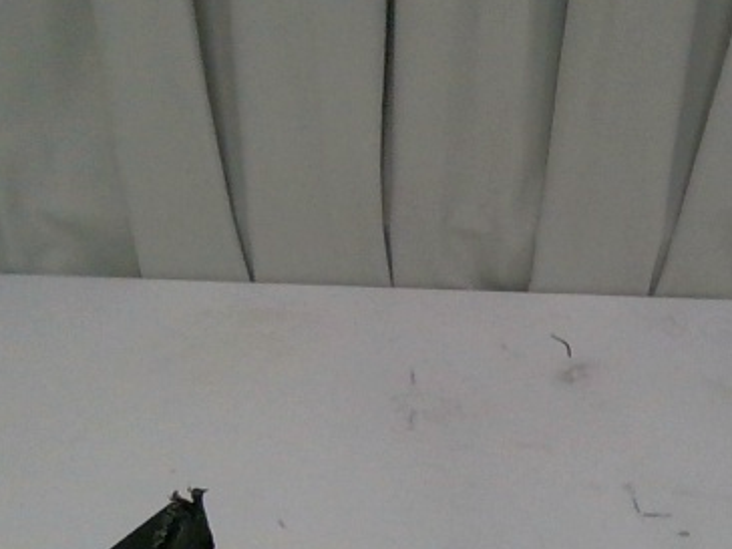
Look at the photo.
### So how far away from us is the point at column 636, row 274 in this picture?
67.4 cm.

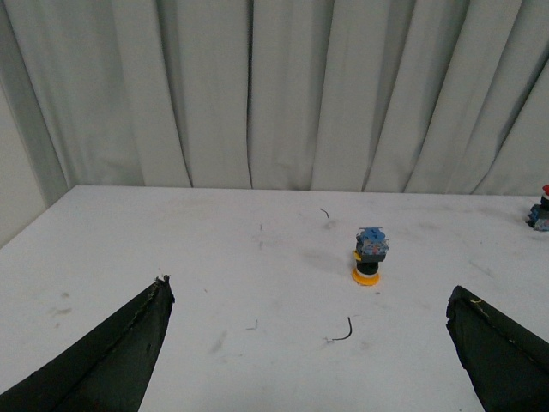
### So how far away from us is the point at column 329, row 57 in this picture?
53.6 cm.

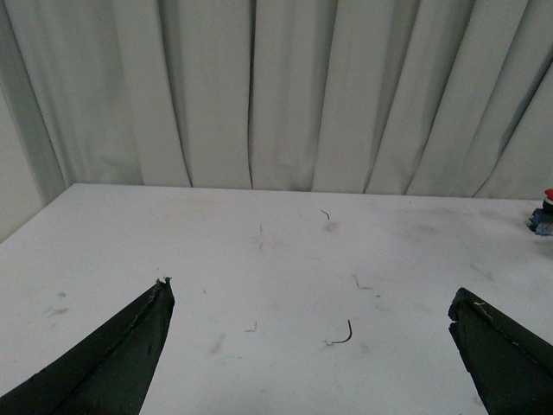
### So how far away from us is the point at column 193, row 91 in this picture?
57.8 cm.

